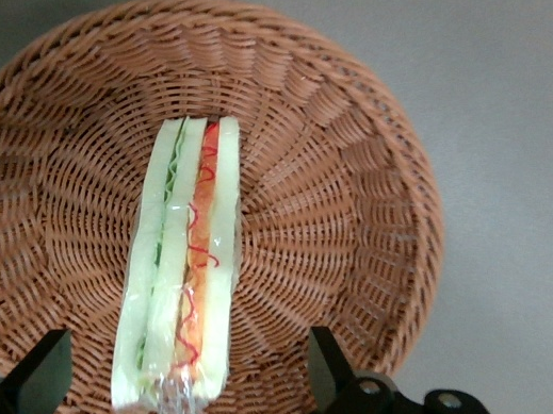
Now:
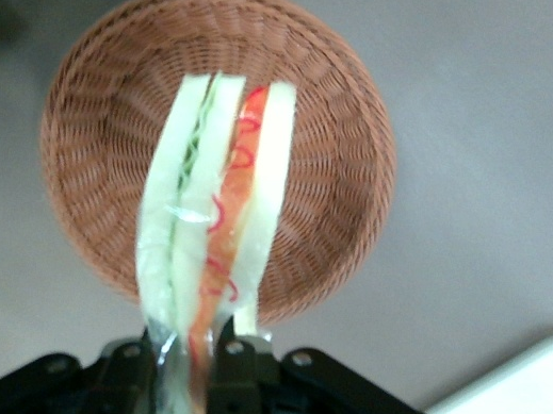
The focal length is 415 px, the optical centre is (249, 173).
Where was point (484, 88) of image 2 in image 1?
[530, 123]
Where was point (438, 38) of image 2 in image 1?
[472, 63]
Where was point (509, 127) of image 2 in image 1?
out of view
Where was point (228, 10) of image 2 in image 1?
[206, 32]
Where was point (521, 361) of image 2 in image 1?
out of view
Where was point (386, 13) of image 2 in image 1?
[407, 33]
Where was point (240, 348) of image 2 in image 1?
on the gripper
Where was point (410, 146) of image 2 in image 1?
[443, 198]
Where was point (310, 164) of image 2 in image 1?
[321, 230]
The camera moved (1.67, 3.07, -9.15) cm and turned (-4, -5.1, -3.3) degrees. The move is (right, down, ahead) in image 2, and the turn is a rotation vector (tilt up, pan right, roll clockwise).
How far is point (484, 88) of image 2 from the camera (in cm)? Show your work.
Same point in image 1: (530, 123)
Lens distortion: small
Without the rotation = (530, 123) rotated by (4, 5.1, 3.3) degrees = (594, 108)
Parallax in x = 594 - 484 = 110 px
Pixels from centre = 594 - 249 = 345 px
Depth = (focal length * move right - pixels from centre * move ahead) / parallax = (415 * 1.67 - 345 * (-9.15)) / 110 = (693.05 - (-3156.75)) / 110 = 3849.8 / 110 = 35.0 cm
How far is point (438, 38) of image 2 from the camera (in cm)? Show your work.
Same point in image 1: (472, 63)
Lens distortion: small
Without the rotation = (472, 63) rotated by (4, 5.1, 3.3) degrees = (535, 39)
Parallax in x = 535 - 438 = 97 px
Pixels from centre = 535 - 249 = 286 px
Depth = (focal length * move right - pixels from centre * move ahead) / parallax = (415 * 1.67 - 286 * (-9.15)) / 97 = (693.05 - (-2616.9)) / 97 = 3309.95 / 97 = 34.1 cm
